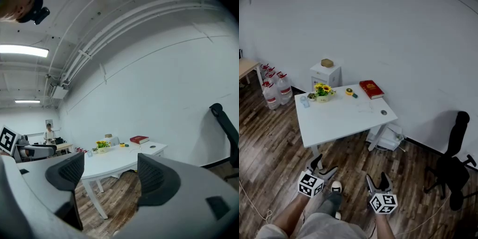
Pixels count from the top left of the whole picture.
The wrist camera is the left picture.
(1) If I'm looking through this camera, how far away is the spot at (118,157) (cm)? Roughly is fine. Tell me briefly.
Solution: The spot at (118,157) has a depth from the camera of 70 cm.
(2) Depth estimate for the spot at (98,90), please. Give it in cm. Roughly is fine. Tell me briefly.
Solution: Looking through the camera, the spot at (98,90) is about 170 cm away.
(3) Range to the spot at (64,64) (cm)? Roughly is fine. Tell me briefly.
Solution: The z-distance from the camera to the spot at (64,64) is 157 cm.
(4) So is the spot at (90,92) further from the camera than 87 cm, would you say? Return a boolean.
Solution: true
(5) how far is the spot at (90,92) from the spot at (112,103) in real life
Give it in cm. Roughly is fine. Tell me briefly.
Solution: The spot at (112,103) and the spot at (90,92) are 90 cm apart.
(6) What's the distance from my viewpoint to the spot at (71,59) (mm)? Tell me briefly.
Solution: The spot at (71,59) lies at roughly 1336 mm from the camera.
